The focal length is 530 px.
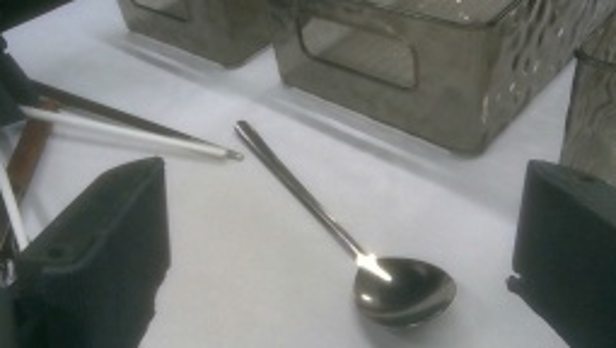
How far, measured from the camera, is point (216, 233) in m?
0.264

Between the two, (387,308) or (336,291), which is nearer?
(387,308)

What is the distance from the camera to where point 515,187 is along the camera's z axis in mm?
259

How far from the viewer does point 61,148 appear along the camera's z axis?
33.9cm

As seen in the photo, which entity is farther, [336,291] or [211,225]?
[211,225]

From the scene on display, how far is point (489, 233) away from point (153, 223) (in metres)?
0.186

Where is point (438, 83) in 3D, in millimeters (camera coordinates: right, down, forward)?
(64, -45, 258)

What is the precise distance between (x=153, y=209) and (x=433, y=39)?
0.617ft

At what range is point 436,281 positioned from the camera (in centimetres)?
20.0

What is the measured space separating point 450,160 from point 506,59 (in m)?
0.058

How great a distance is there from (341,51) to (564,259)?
0.228 m

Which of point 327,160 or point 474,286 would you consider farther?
point 327,160

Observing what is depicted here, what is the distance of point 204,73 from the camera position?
387 millimetres

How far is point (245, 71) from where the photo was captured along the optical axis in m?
0.380

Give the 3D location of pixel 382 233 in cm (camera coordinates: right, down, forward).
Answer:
(3.5, 2.8, 24.9)

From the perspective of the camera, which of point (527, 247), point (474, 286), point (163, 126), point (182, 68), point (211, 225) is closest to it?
point (527, 247)

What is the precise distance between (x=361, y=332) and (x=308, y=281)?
3.4 cm

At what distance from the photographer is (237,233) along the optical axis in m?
0.262

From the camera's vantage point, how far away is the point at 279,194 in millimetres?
278

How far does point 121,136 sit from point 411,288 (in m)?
0.223

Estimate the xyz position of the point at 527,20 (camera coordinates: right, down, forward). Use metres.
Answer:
(0.106, -0.074, 0.252)

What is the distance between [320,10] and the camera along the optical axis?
0.285 m

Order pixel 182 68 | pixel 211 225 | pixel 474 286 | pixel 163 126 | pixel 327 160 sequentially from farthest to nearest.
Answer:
pixel 182 68
pixel 163 126
pixel 327 160
pixel 211 225
pixel 474 286
